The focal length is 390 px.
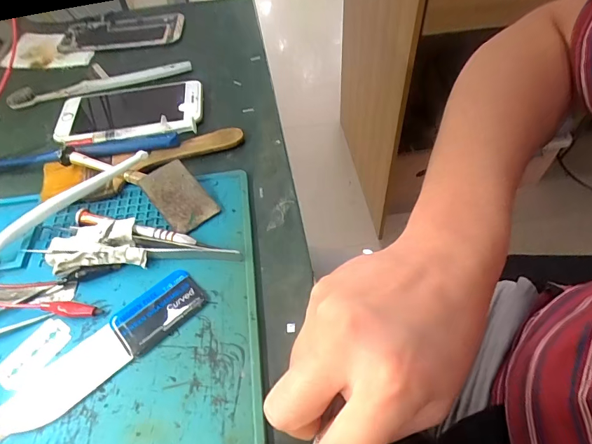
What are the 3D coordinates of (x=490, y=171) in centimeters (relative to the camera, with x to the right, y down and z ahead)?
(11.3, -2.9, 22.8)

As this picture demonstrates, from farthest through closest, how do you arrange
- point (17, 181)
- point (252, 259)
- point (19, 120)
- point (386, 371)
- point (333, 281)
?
point (19, 120)
point (17, 181)
point (252, 259)
point (333, 281)
point (386, 371)

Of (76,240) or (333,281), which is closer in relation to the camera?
(333,281)

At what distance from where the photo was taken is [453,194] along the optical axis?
228mm

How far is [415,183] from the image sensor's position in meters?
1.139

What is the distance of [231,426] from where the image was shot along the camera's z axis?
0.204 meters

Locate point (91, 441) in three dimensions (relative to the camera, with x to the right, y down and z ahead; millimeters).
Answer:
(-106, 114, 204)

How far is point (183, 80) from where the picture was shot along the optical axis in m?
0.397

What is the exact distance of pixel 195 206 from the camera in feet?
0.959

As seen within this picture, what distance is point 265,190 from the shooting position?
1.012 ft

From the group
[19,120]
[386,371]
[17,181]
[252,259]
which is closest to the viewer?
[386,371]

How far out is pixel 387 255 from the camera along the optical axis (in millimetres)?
205

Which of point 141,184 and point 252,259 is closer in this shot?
point 252,259

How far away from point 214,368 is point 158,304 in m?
0.056

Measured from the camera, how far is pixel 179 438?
20.2 centimetres

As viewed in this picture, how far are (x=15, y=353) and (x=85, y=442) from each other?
7.7cm

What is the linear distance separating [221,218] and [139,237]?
0.193 ft

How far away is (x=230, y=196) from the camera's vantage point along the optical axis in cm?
30.0

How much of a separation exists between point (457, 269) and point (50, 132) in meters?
0.372

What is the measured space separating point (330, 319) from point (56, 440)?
160 mm

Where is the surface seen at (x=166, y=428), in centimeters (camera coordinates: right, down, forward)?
(-6.8, 10.8, 20.5)

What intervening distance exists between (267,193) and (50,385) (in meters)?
0.184
